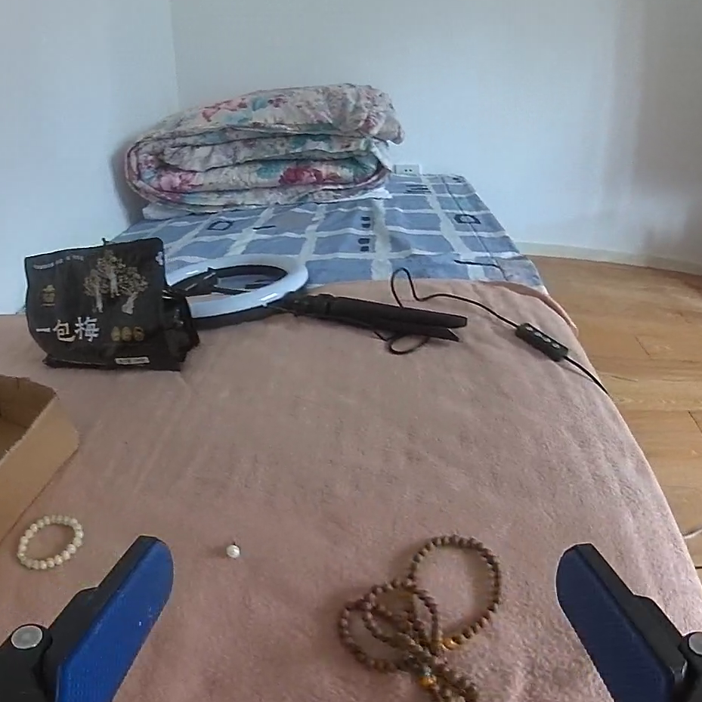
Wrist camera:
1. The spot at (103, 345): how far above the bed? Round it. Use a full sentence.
Measured up from the bed, the spot at (103, 345) is at 4 centimetres.
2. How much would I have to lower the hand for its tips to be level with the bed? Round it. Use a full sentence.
The tool tip's height over the bed is 16 centimetres.
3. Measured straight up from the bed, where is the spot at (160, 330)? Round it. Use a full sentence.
The spot at (160, 330) is 5 centimetres above the bed.
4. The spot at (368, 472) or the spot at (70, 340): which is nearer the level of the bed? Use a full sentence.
Of the spot at (368, 472) and the spot at (70, 340), the spot at (368, 472) is lower.
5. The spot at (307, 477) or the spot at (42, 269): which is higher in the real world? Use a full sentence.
The one that's higher is the spot at (42, 269).
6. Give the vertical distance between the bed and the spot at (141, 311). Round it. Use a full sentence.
The spot at (141, 311) is 7 centimetres above the bed.
